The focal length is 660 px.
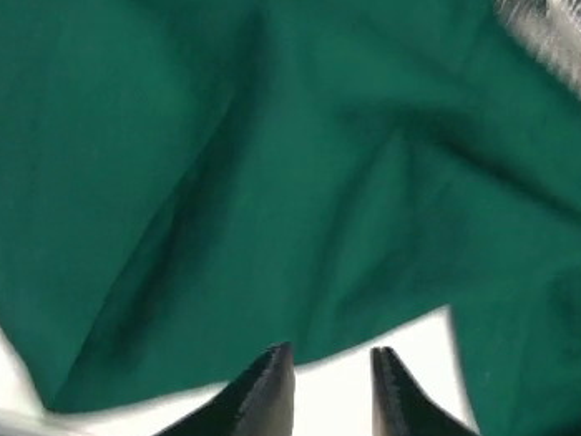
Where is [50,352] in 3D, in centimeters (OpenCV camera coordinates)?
(-12.5, 7.1, 34.8)

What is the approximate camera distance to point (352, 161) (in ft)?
1.22

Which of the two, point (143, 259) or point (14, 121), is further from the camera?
point (143, 259)

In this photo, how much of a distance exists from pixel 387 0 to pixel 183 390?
0.806 feet

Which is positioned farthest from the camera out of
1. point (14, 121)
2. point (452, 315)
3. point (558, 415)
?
point (558, 415)

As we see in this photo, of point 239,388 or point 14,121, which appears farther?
point 14,121

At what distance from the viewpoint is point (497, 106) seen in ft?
1.27

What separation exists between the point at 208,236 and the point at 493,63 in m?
0.19

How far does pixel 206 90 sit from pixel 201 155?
32 mm

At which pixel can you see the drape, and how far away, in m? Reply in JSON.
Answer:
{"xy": [244, 126], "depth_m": 0.347}

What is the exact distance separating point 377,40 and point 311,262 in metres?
0.13

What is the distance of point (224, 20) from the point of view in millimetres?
329

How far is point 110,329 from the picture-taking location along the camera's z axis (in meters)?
0.36

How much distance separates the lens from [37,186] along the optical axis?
1.067ft

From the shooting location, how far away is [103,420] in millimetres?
385

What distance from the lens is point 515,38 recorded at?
1.238 feet

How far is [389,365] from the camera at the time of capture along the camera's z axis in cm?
12.7

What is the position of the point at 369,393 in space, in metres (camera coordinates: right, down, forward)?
(0.053, 0.118, 0.427)
